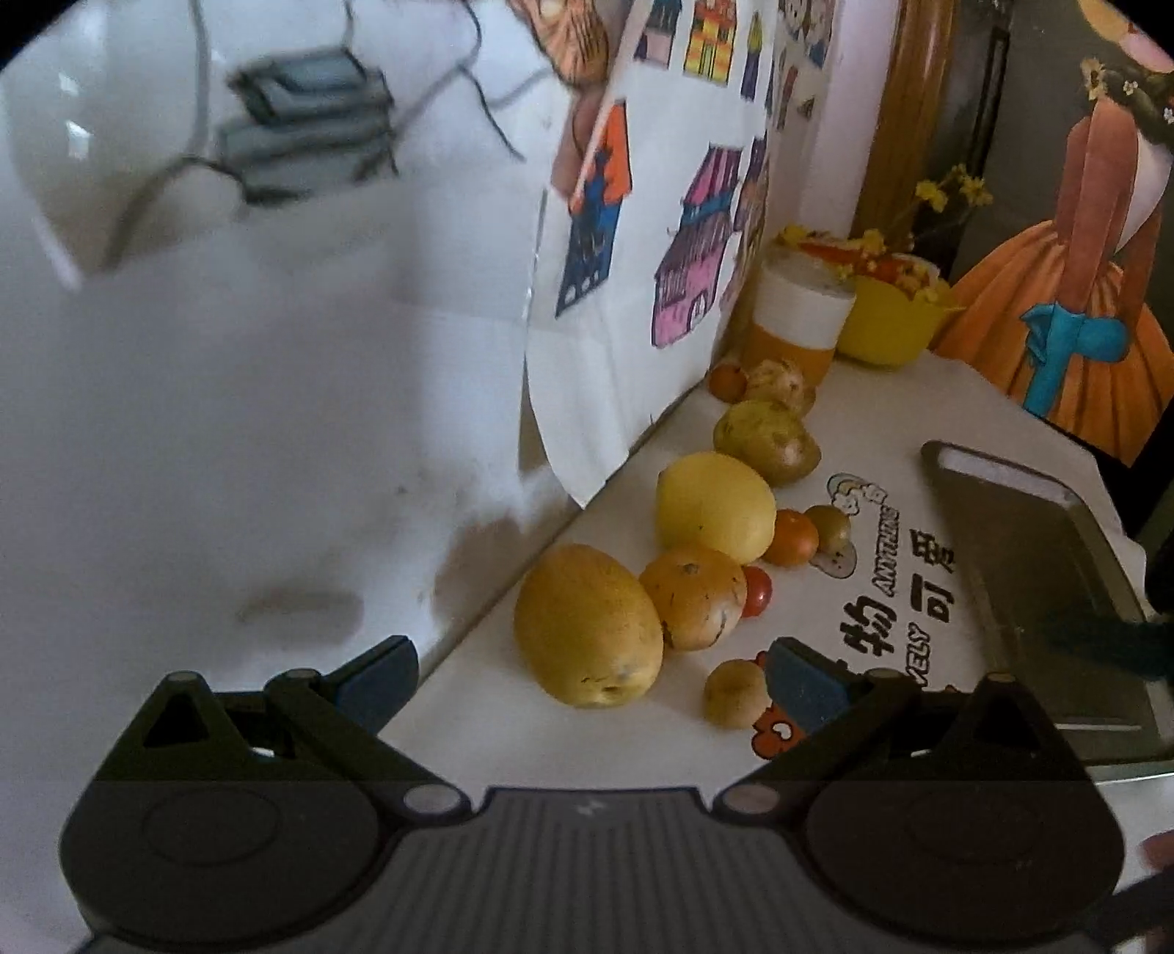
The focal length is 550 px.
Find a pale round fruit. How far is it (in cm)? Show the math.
Pixel: (695, 584)
Opposite edges: (679, 547), (718, 640)
Apparent span = √((718 − 679)² + (640 − 547)²) = 101 px
True span ≈ 4.2 cm
Depth = focal length × true span / apparent span = 550 × 4.2 / 101 = 22.9 cm
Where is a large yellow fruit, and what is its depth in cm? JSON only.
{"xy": [588, 637], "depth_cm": 17.3}
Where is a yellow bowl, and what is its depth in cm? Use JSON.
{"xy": [890, 329], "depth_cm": 44.6}
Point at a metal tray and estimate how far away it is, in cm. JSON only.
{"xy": [1033, 551], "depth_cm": 31.7}
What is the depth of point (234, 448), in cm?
9.3
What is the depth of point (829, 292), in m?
0.367
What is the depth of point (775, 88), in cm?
27.0
